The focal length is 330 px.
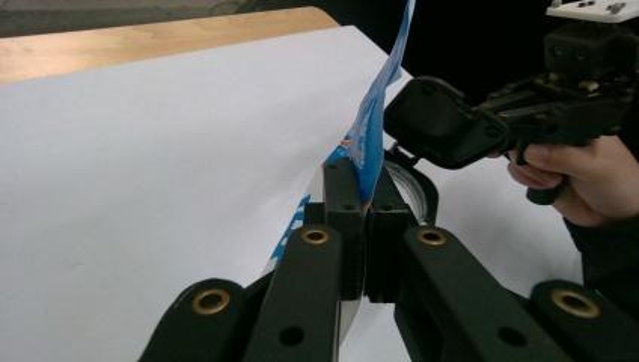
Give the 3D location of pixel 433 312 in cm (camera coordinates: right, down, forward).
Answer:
(2.1, 2.4, 6.0)

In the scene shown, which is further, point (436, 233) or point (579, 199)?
point (579, 199)

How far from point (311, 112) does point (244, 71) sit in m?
0.09

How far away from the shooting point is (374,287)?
88 mm

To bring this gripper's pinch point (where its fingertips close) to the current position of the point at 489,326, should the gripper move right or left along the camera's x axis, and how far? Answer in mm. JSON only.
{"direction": "right", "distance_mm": 16}

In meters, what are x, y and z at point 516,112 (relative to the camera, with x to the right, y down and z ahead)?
(0.146, -0.051, 0.241)

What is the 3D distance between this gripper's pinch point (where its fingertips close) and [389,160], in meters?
0.15

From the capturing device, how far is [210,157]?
0.29 m

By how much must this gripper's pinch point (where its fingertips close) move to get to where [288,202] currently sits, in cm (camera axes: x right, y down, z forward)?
(-3.8, 1.7, 18.2)

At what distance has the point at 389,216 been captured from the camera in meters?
0.08

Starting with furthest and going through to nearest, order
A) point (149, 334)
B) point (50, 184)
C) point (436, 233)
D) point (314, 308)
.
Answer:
1. point (50, 184)
2. point (149, 334)
3. point (436, 233)
4. point (314, 308)

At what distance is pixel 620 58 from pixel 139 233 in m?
0.34

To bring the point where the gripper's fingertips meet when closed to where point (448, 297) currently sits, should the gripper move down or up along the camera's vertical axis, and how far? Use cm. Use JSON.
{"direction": "down", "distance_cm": 1.8}

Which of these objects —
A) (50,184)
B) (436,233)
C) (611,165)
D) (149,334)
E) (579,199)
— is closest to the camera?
(436,233)

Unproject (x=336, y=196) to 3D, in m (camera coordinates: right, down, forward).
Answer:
(0.005, 0.004, 0.089)

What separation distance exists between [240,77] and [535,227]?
426 millimetres

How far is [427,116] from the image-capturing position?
0.25m

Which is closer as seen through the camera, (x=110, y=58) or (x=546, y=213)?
(x=110, y=58)

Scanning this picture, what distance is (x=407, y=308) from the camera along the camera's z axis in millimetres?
77

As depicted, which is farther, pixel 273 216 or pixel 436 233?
pixel 273 216

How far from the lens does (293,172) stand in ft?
1.04

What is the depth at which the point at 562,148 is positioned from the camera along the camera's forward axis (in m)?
0.25

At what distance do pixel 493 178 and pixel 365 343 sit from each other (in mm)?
334

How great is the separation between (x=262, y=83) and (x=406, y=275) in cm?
34.2

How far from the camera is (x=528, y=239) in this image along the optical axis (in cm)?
41.5

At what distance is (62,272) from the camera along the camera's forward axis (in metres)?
0.19
